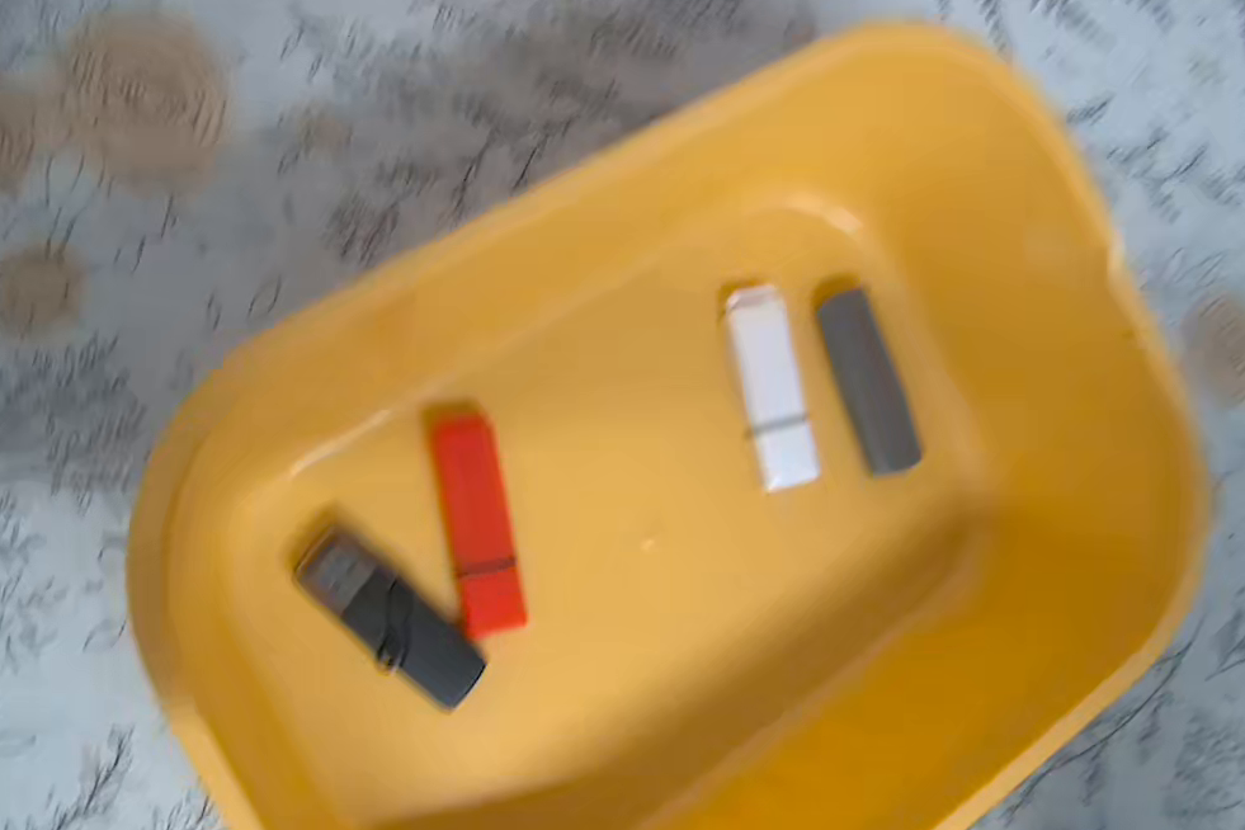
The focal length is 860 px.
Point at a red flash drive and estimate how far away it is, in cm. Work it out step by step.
Location: (460, 439)
Endpoints: (456, 415), (497, 630)
Span in the image = √((497 - 456)² + (630 - 415)²) = 219 px
Actual span ≈ 5.5 cm
Distance from the camera = focal length · actual span / span in the image = 860 · 5.5 / 219 = 21.6 cm
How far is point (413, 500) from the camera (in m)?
0.23
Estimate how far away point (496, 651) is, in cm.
23.5
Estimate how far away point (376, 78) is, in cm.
23.5
